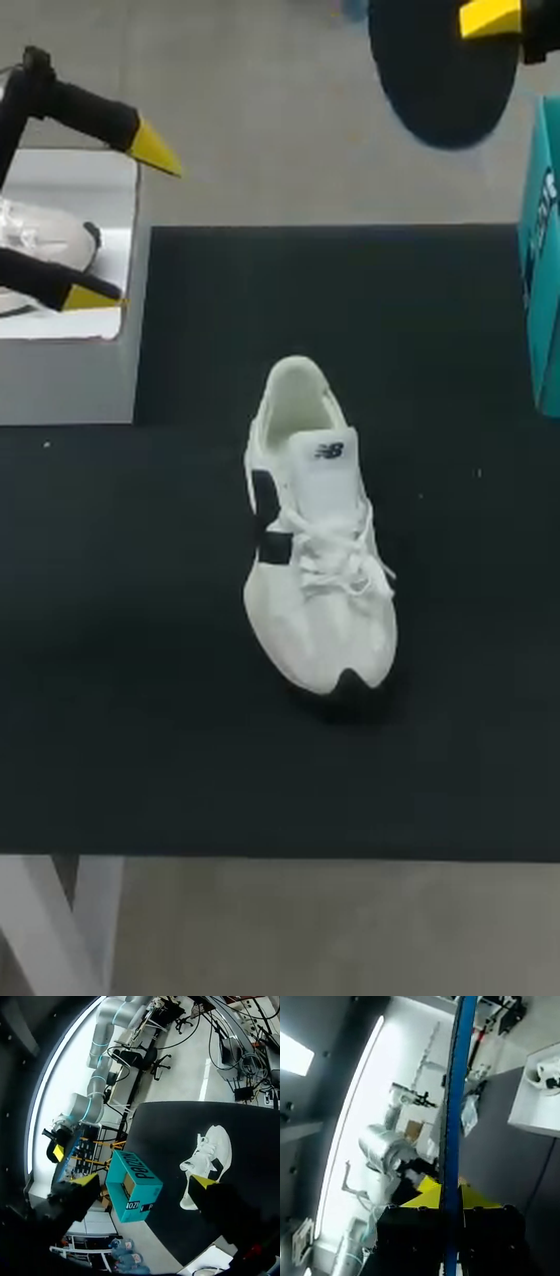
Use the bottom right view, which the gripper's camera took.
Query: Let me know whether pixel (541, 1033) is farther from the camera than 4 m.
(A) No (B) Yes
Result: A
Query: Looking at this photo, what's the depth of pixel (412, 1138)?
(A) 2.12 m (B) 0.98 m (C) 4.58 m
Result: C
Query: Please identify which of pixel (539, 1004) and the dark blue insole at (461, 1065) is nearest the camera.
(A) the dark blue insole at (461, 1065) (B) pixel (539, 1004)
Result: A
Query: Which is farther away in this picture, pixel (312, 1241) or pixel (470, 1094)?
(A) pixel (470, 1094) (B) pixel (312, 1241)
Result: B
